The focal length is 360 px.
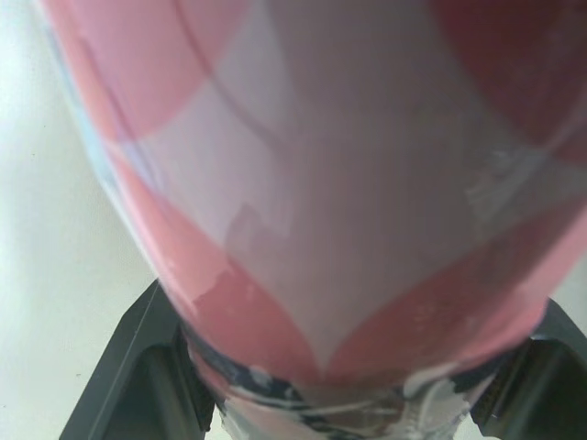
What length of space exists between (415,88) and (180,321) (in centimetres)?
5.7

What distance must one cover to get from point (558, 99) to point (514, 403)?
0.200ft

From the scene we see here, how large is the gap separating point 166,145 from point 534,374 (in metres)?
0.075

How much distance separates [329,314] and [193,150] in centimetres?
3.5

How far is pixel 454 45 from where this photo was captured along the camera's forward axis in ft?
0.177

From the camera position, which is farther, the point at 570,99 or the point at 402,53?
the point at 570,99

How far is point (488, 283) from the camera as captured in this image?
0.059m

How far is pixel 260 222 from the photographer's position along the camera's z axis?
56 millimetres

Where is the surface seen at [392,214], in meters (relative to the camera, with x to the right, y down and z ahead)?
(0.015, -0.001, 0.055)

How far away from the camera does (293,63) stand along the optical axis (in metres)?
0.054

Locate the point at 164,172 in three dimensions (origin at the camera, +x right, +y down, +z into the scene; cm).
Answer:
(-2.3, -0.8, 6.4)

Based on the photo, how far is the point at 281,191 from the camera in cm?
5.5

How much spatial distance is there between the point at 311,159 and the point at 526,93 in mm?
40

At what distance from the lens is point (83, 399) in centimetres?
5.6

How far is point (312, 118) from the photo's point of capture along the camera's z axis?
55 mm

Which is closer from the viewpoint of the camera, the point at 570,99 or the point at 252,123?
the point at 252,123

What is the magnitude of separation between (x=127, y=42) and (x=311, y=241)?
4.7 cm

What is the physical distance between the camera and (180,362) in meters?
0.064

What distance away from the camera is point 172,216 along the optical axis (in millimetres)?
64

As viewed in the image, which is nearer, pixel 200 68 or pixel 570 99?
pixel 200 68

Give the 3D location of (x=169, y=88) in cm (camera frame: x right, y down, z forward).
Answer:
(-2.1, -2.2, 6.1)
